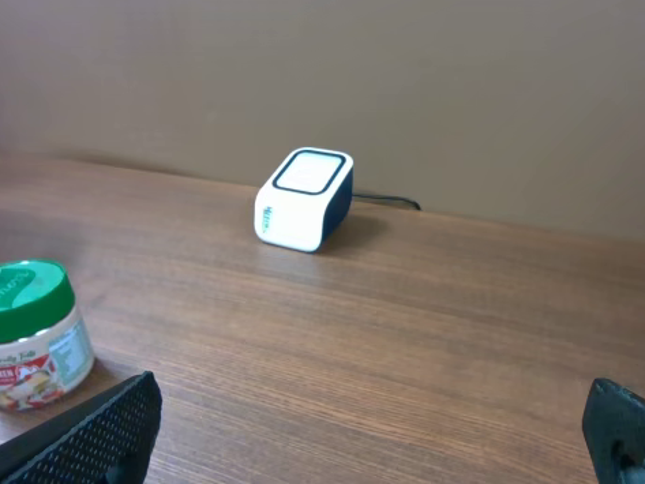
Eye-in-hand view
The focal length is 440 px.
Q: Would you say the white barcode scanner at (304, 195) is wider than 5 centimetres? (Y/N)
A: Y
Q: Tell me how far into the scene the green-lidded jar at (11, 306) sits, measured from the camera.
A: 27.0 centimetres
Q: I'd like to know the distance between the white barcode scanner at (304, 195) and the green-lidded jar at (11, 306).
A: 28.9 centimetres
